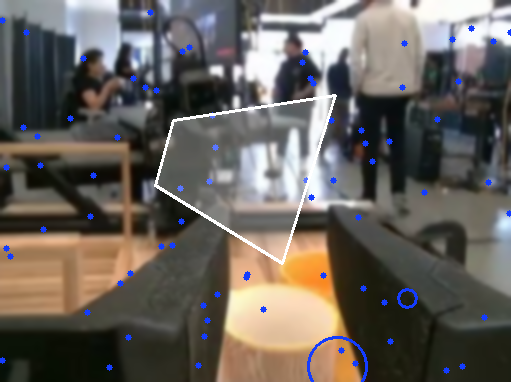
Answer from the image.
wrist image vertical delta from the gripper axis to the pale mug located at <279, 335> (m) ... down 0.161
